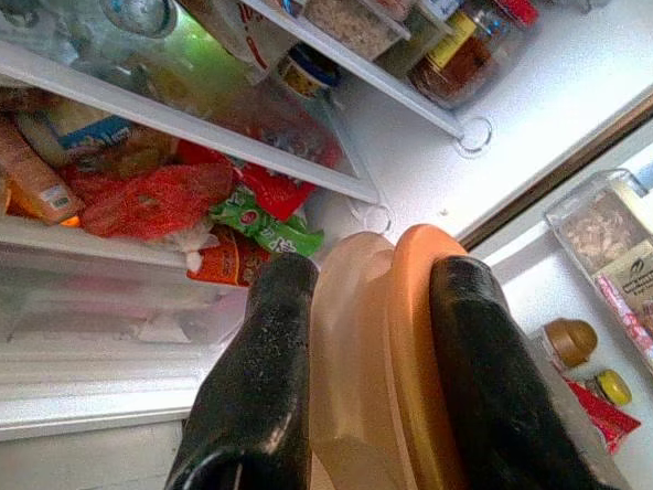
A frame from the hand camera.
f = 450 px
When the point at (75,380) and the point at (265,370) are compared by distance to the camera, the closer is the point at (265,370).
Of the point at (190,77) and the point at (94,35), nearest the camera position is the point at (94,35).
Along the camera's viewing axis, the point at (14,240) is 0.484 m out.
The point at (549,322) lies at a distance from the point at (609,137) of about 0.209 m.
Judging by eye, the point at (609,137) is 0.473 m from the camera.
Measured from the camera, the point at (549,322) is 0.465 m away.
The direct distance between the point at (190,77) and the point at (14,240) works out to 0.272 m.
